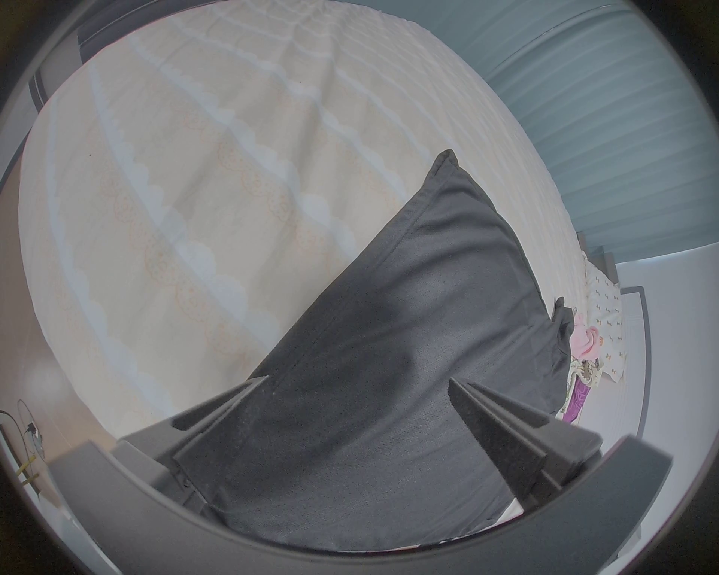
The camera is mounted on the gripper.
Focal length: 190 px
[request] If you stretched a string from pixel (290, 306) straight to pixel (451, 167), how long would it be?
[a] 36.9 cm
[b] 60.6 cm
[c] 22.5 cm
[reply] [c] 22.5 cm
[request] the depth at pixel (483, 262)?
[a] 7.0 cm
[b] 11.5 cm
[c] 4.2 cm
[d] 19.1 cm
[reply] [d] 19.1 cm
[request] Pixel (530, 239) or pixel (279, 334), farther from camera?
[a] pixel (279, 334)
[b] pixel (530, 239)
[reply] [b] pixel (530, 239)
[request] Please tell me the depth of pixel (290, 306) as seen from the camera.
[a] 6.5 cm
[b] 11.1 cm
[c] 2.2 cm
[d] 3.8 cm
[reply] [b] 11.1 cm
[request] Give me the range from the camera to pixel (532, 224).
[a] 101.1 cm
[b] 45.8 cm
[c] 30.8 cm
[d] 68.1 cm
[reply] [c] 30.8 cm
